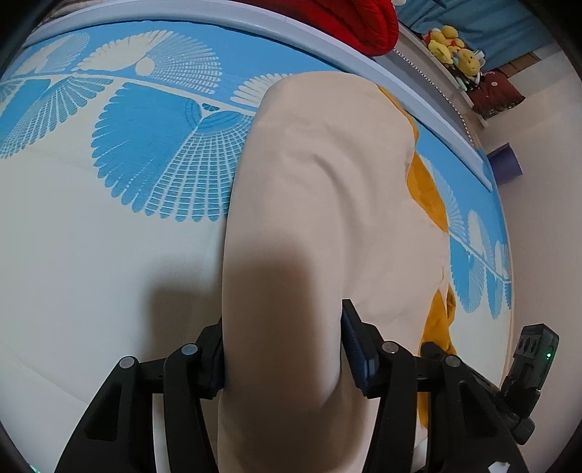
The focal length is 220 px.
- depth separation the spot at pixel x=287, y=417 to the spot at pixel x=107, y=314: 55 mm.
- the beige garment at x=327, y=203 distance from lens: 136 mm.
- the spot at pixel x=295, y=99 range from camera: 143 mm.
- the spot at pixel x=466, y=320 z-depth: 390 mm.
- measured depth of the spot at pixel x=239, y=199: 123 mm.
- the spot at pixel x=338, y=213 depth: 143 mm.
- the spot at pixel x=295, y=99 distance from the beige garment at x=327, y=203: 87 mm.
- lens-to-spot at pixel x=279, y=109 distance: 139 mm.
